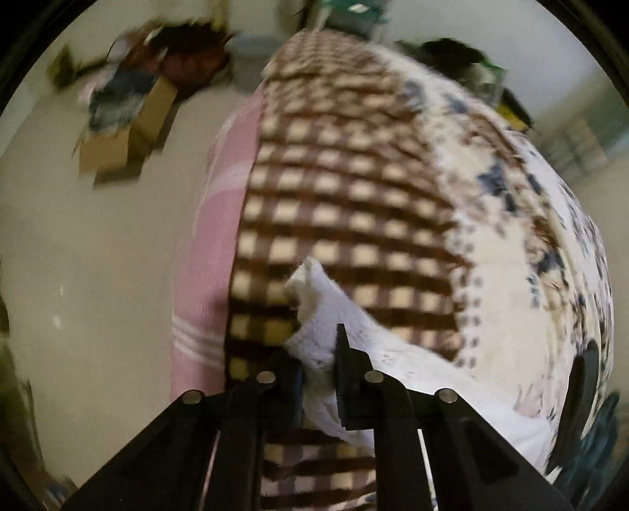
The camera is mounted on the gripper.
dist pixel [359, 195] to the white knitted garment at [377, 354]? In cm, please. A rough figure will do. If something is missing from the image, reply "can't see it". 12 cm
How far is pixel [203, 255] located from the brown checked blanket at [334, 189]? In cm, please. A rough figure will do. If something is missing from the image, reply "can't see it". 10 cm
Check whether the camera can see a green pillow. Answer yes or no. no
